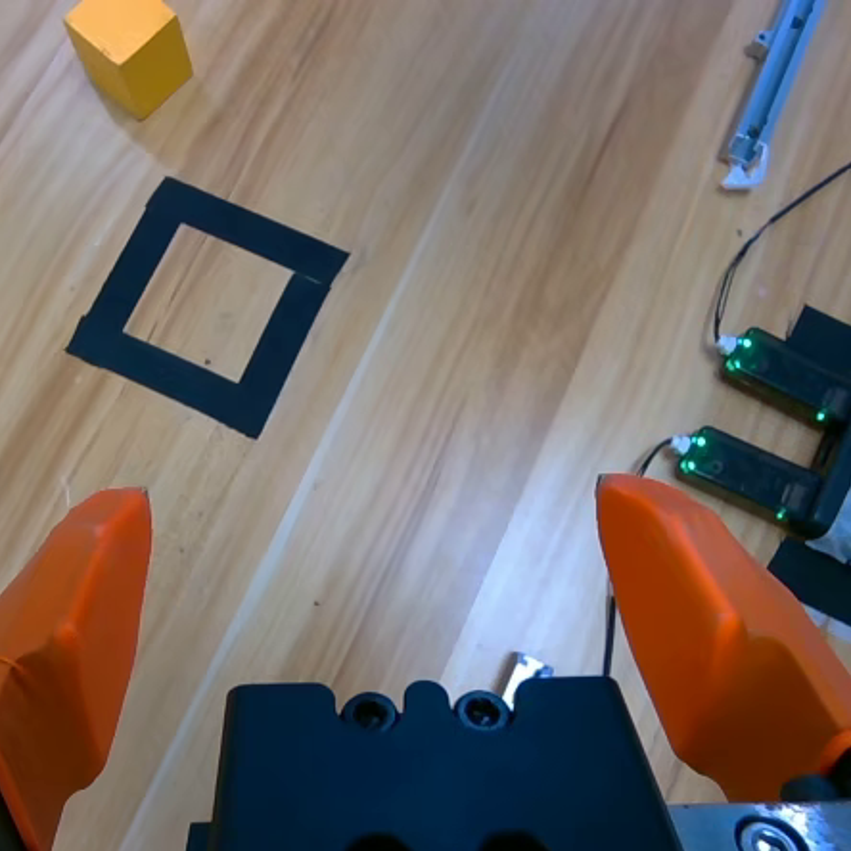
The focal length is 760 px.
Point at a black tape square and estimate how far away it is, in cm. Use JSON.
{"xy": [242, 403], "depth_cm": 35.0}
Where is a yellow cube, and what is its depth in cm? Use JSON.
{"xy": [131, 48], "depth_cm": 34.6}
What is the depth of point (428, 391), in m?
0.347
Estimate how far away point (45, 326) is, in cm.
36.1
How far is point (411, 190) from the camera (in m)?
0.368
